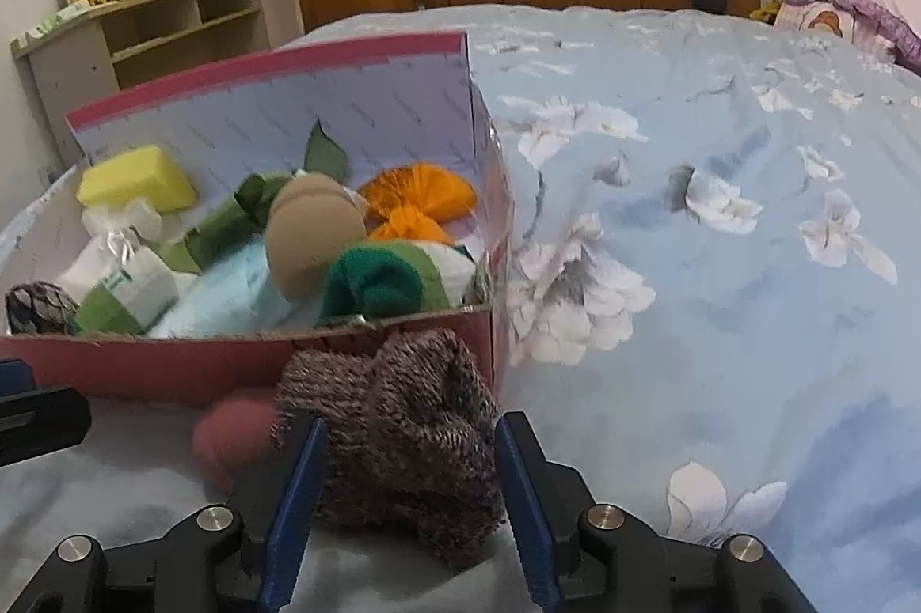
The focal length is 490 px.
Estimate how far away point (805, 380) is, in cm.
15.2
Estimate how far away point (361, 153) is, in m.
0.29
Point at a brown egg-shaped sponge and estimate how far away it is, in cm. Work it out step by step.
Location: (314, 217)
Endpoints: (270, 273), (345, 188)
Apparent size = √((345 - 270)² + (273 - 188)²) = 113 px
Real size ≈ 4.4 cm
Depth = focal length · real size / apparent size = 490 · 4.4 / 113 = 19.1 cm
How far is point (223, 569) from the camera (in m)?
0.07
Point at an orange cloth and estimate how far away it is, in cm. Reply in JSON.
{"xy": [424, 195], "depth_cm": 23.5}
